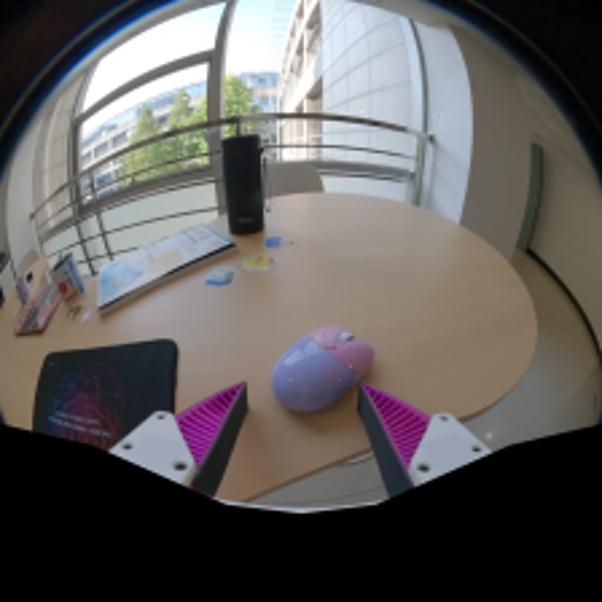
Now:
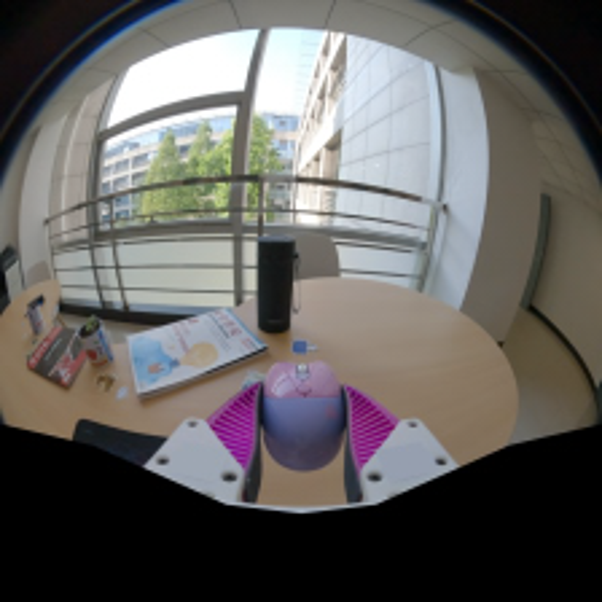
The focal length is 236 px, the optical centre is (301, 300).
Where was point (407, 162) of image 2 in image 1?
[389, 99]
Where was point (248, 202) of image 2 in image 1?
hidden
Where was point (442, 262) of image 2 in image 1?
[433, 190]
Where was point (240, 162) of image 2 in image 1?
[215, 110]
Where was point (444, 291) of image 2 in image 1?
[438, 220]
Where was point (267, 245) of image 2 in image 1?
[230, 142]
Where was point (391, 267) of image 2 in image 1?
[381, 198]
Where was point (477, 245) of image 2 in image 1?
[467, 173]
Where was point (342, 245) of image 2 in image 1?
[329, 175]
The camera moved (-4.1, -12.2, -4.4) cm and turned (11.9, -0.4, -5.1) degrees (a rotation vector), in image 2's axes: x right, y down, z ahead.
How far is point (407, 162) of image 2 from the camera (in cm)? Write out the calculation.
In image 1: (389, 99)
Lens distortion: too large to triangulate
Estimated depth ≈ 177.5 cm
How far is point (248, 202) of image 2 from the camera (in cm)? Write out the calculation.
In image 1: hidden, so can't triangulate
Estimated depth ≈ 151.4 cm
